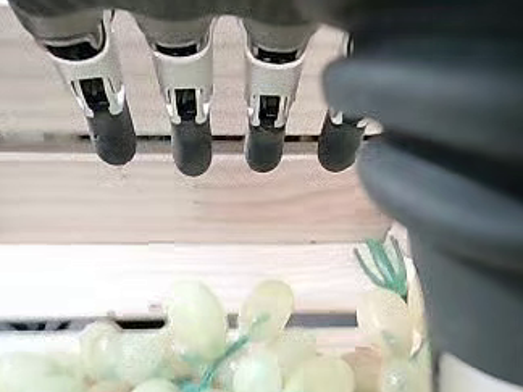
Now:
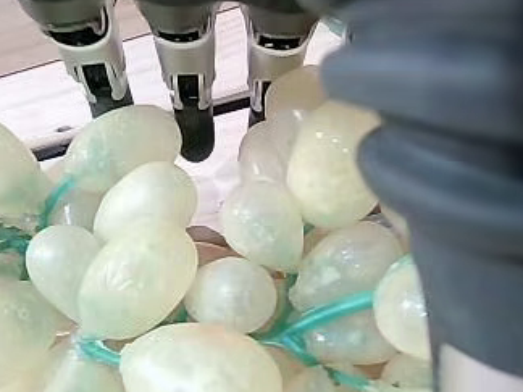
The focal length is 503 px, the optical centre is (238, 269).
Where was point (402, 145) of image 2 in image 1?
on the gripper
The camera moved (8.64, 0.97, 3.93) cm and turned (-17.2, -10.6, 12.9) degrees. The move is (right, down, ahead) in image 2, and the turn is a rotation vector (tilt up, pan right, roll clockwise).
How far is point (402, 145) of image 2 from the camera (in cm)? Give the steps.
In image 1: it moves with the camera, so can't triangulate
Depth by eye ~ 6.0 cm
